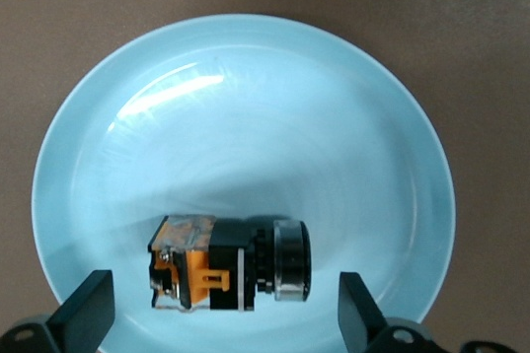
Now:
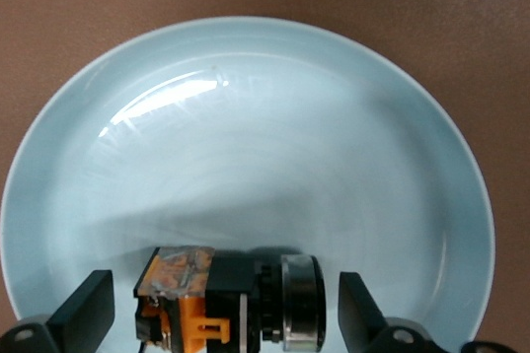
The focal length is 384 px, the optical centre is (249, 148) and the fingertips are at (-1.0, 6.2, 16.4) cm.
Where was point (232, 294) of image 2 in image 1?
[231, 248]
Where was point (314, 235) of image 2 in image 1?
[303, 204]
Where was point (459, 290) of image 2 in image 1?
[427, 250]
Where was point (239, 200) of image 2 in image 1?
[237, 174]
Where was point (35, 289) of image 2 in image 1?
[62, 256]
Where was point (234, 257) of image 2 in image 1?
[233, 223]
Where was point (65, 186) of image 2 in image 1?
[87, 163]
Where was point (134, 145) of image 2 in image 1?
[147, 126]
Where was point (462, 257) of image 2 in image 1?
[429, 224]
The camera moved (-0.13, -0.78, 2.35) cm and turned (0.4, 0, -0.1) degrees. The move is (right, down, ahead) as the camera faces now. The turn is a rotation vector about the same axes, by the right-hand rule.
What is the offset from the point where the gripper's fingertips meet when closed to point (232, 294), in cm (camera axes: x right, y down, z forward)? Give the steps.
Same point in image 1: (231, 248)
Lens distortion: small
Corrected for the turn = (231, 248) rotated by (-0.4, 0, 0.1) degrees = (231, 251)
Shift in y = 251 − 294 = -43 px
Pixels from centre = 251 − 148 = 103 px
Depth = (focal length × move down − pixels from centre × move ahead) ÷ shift = (384 × (-0.78) − 103 × 2.35) ÷ (-43) = (-299.52 − 242.05) ÷ (-43) = -541.57 ÷ (-43) = 12.6 cm
Right of the camera = (x − centre x) × depth ÷ focal length = (232 − 249) × 12.6 ÷ 384 = -0.6 cm
Down from the camera = (y − centre y) × depth ÷ focal length = (294 − 148) × 12.6 ÷ 384 = 4.8 cm
Offset = (right, down, depth) − fingertips = (-0.6, 4.8, 12.6) − (-1.0, 6.2, 16.4) = (0.4, -1.4, -3.8) cm
Between the fingers? maybe
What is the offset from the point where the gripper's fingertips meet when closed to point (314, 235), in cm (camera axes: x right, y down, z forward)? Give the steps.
Same point in image 1: (303, 204)
Lens distortion: small
Corrected for the turn = (303, 204) rotated by (-0.4, 0, 0.1) degrees = (303, 207)
Shift in y = 207 − 235 = -28 px
Pixels from centre = 207 − 148 = 59 px
Depth = (focal length × move down − pixels from centre × move ahead) ÷ shift = (384 × (-0.78) − 59 × 2.35) ÷ (-28) = (-299.52 − 138.65) ÷ (-28) = -438.17 ÷ (-28) = 15.6 cm
Right of the camera = (x − centre x) × depth ÷ focal length = (314 − 249) × 15.6 ÷ 384 = 2.6 cm
Down from the camera = (y − centre y) × depth ÷ focal length = (235 − 148) × 15.6 ÷ 384 = 3.5 cm
Offset = (right, down, depth) − fingertips = (2.6, 3.5, 15.6) − (-1.0, 6.2, 16.4) = (3.6, -2.7, -0.8) cm
Between the fingers? no
